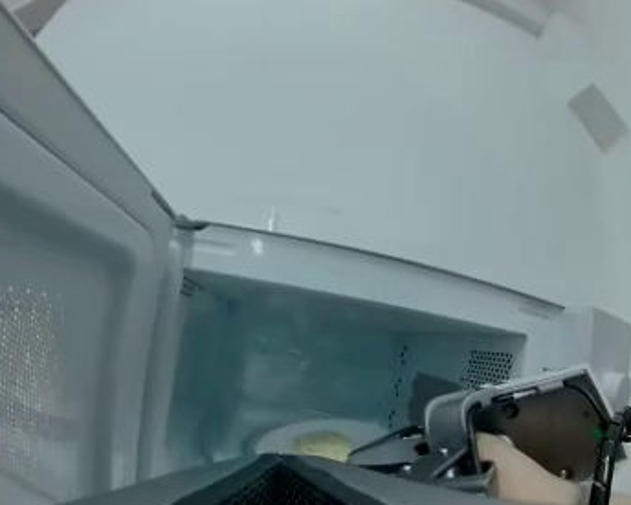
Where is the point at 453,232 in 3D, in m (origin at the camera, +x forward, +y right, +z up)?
(0.623, 0.314, 0.054)

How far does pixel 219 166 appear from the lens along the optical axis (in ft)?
1.99

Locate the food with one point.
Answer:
(323, 447)

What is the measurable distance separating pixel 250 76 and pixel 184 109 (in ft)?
0.65

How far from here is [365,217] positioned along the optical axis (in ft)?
1.98

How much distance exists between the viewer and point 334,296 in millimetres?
184

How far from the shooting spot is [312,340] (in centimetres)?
42.6

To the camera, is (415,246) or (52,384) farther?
(415,246)

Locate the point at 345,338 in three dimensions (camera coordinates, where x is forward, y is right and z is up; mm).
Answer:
(431, 51, -137)

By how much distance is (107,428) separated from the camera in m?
0.09

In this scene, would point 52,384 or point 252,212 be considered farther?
point 252,212

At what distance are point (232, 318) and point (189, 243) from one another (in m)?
0.27

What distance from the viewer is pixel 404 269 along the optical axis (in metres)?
0.19

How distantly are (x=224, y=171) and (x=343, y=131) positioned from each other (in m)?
0.30

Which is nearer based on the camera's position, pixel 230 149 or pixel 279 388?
pixel 279 388

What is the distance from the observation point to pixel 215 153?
2.025 ft

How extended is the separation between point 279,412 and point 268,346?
10.9 centimetres

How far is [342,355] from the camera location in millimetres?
424
